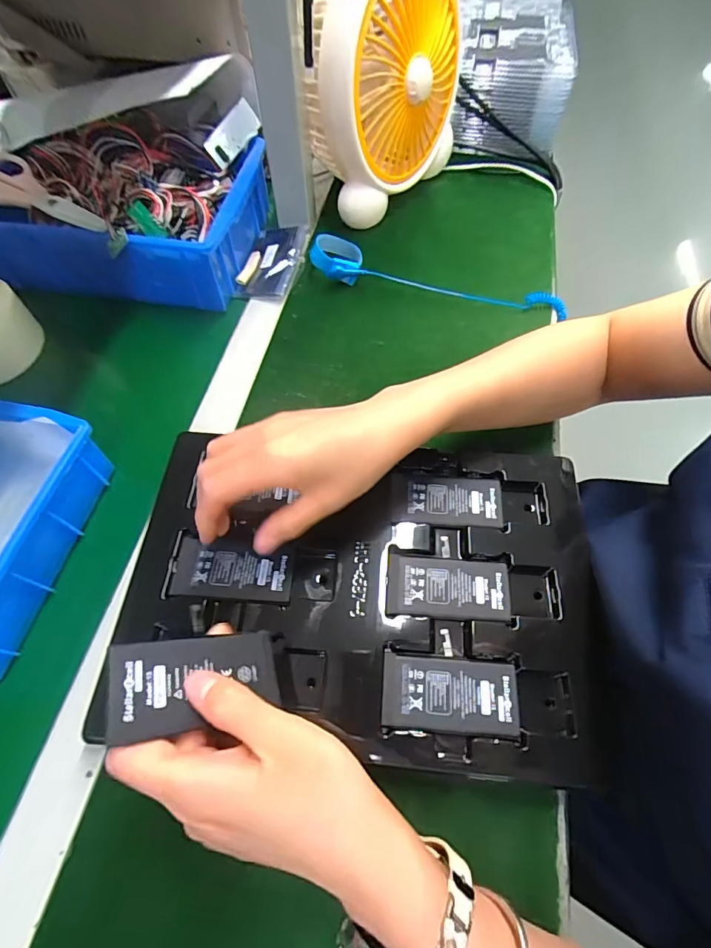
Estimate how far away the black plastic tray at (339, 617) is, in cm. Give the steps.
Edge pixels: (123, 597), (595, 640)
Real span ≈ 35.1 cm
Span in the image = √((595 - 123)² + (640 - 597)²) = 474 px
Focal length ≈ 440 px
Depth = focal length × real span / span in the image = 440 × 35.1 / 474 = 32.6 cm
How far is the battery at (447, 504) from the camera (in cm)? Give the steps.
Edge pixels: (391, 500), (501, 504)
Real span ≈ 8.8 cm
Span in the image = √((501 - 391)² + (504 - 500)²) = 110 px
Depth = focal length × real span / span in the image = 440 × 8.8 / 110 = 35.2 cm
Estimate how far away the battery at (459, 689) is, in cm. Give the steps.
Edge pixels: (382, 690), (519, 704)
Real span ≈ 8.9 cm
Span in the image = √((519 - 382)² + (704 - 690)²) = 138 px
Depth = focal length × real span / span in the image = 440 × 8.9 / 138 = 28.4 cm
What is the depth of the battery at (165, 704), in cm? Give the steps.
Edge pixels: (106, 700), (278, 681)
Real span ≈ 9.0 cm
Span in the image = √((278 - 106)² + (700 - 681)²) = 173 px
Depth = focal length × real span / span in the image = 440 × 9.0 / 173 = 22.9 cm
